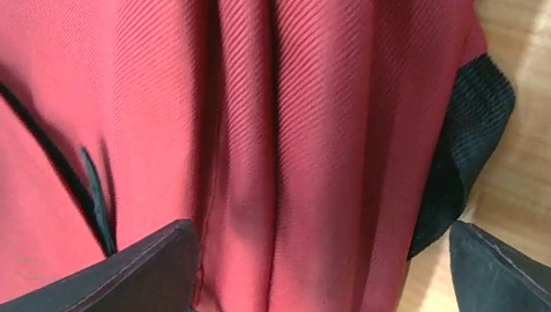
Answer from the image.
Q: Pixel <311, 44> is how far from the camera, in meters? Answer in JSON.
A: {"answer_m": 0.121}
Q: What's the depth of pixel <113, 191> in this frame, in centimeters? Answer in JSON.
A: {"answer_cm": 22.0}
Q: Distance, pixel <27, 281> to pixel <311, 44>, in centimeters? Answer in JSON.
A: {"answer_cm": 27.4}
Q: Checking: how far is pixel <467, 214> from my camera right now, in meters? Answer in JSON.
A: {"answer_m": 0.148}
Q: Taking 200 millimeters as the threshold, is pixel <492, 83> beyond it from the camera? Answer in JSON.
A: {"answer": false}
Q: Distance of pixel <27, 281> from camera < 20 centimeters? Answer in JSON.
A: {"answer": false}
